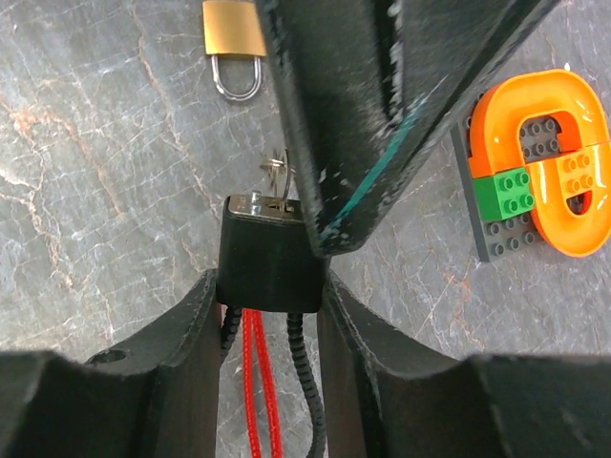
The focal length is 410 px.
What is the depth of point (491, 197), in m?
0.290
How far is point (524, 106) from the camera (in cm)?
30.3
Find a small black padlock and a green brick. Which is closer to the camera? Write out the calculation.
Small black padlock: at (271, 272), depth ≈ 12.0 cm
Green brick: at (505, 199), depth ≈ 28.7 cm
Depths: 12.0 < 28.7
Closer: small black padlock
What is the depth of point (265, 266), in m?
0.120
